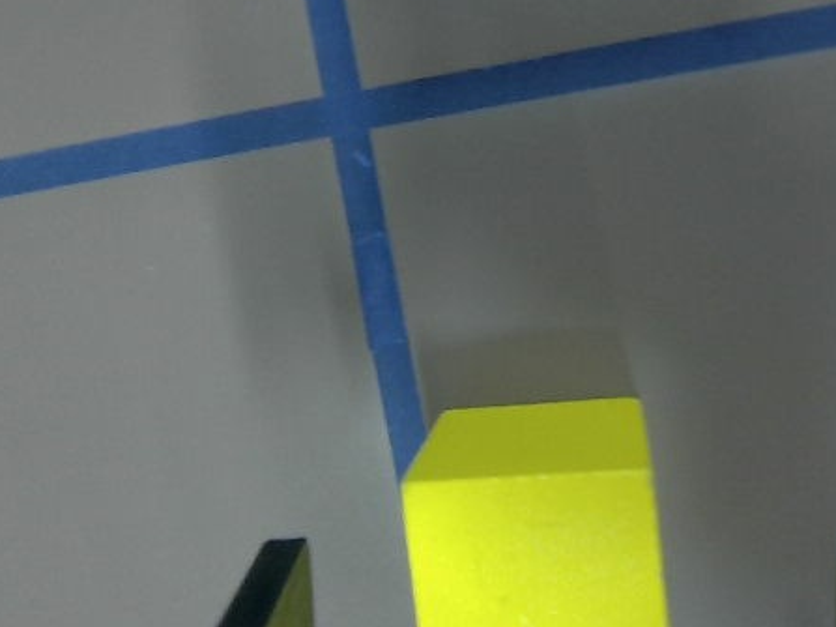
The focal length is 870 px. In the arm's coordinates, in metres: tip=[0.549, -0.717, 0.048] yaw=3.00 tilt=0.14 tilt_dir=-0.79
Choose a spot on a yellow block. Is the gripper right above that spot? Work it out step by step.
Yellow block: at (535, 558)
Spot straight below the gripper: (570, 547)
Gap right in the image: about -0.007 m
Gap up in the image: about -0.002 m
Image right, in the arm's axes = (cos(yaw), sin(yaw)) = (cos(3.00), sin(3.00)) = (-0.990, 0.141)
Image up, in the arm's axes = (-sin(yaw), cos(yaw)) = (-0.141, -0.990)
Move = gap right * image right + gap up * image up = -0.007 * (-0.990, 0.141) + (-0.002) * (-0.141, -0.990) = (0.007, 0.001) m
New position = tip + move = (0.549, -0.717) + (0.007, 0.001) = (0.556, -0.716) m
Distance to move = sqrt(0.007^2 + 0.001^2) = 0.007 m
Lined up (within 0.02 m)? 0.007 < 0.02, so yes
